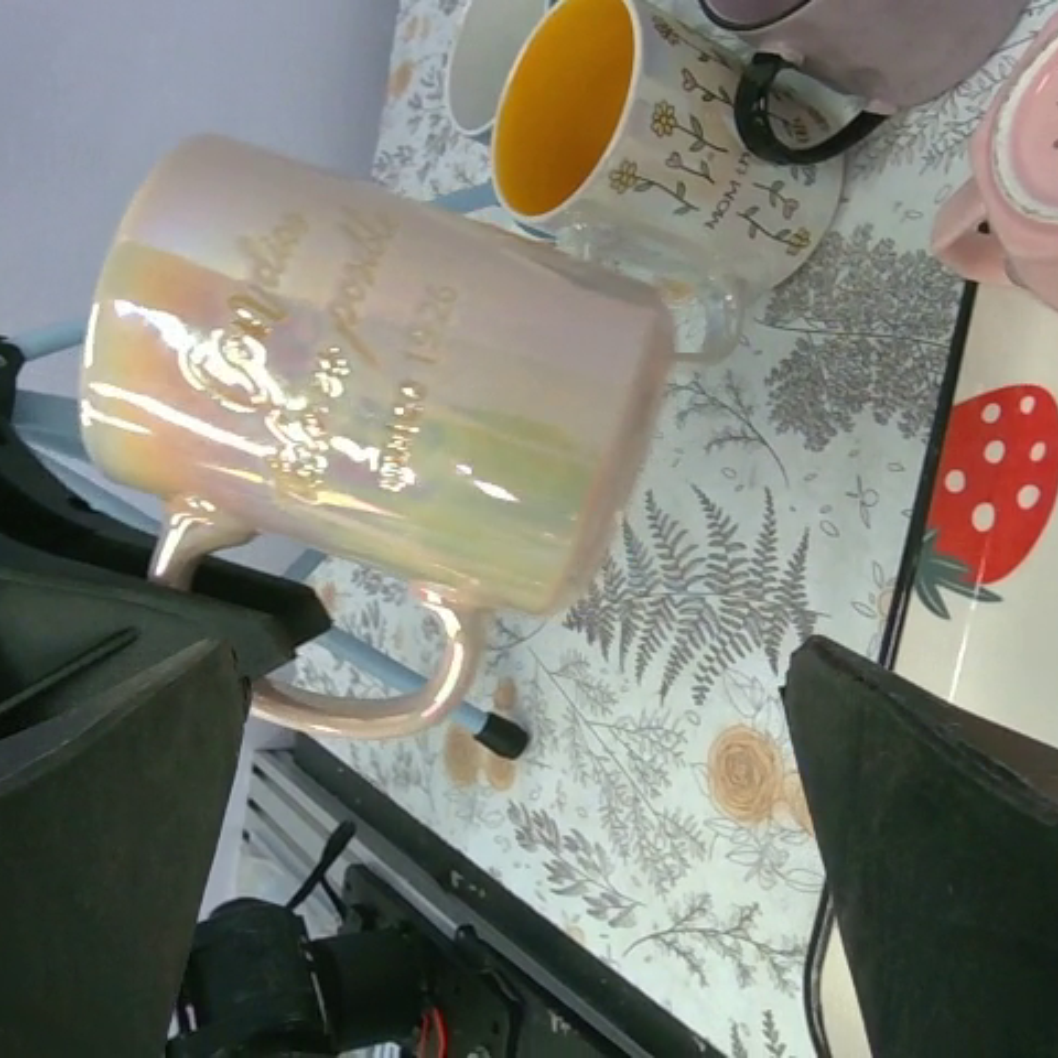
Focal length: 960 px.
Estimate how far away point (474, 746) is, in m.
0.557
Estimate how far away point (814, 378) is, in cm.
38.9
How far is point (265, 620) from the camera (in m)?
0.219
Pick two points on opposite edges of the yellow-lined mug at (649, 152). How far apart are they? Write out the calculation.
Actual size: about 13.9 cm
Endpoints: (512, 70), (812, 250)
Apparent size = sqrt((812 - 512)^2 + (250 - 70)^2) = 350 px
